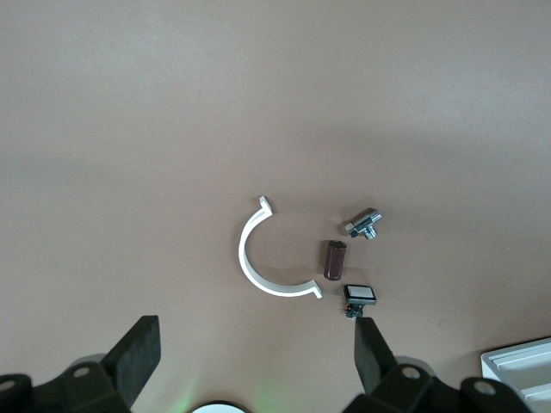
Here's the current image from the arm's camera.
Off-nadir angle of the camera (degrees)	19
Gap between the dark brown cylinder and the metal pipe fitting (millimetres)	21
